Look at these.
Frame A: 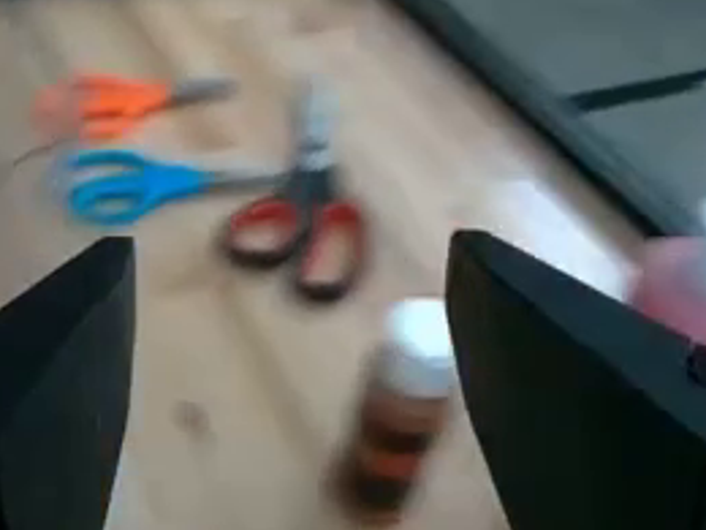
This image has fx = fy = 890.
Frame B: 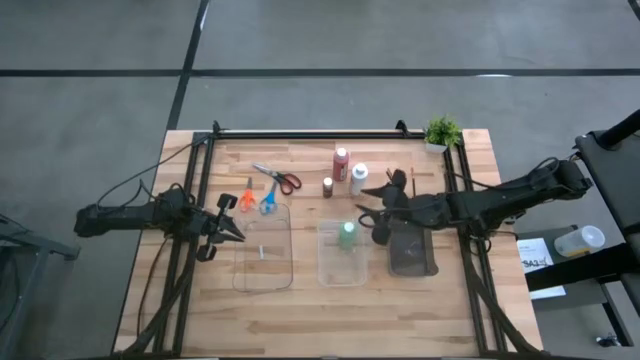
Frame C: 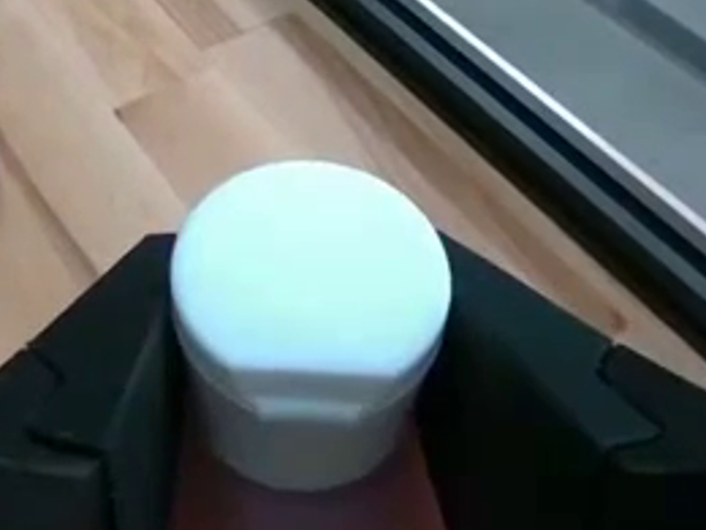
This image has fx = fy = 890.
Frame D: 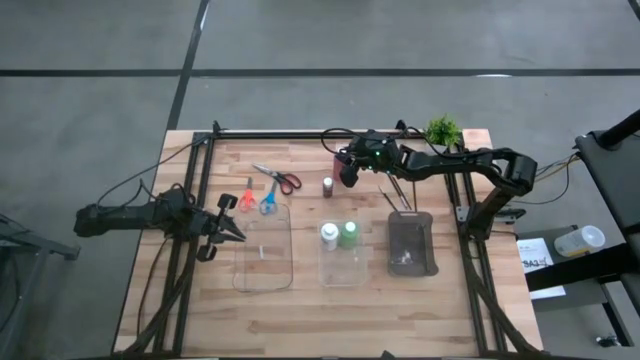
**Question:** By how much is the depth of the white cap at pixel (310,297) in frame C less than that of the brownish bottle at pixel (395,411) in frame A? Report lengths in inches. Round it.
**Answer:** 8 inches

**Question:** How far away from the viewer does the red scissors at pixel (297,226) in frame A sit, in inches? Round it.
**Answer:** 18 inches

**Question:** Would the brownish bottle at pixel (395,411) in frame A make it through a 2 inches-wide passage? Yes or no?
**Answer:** Yes

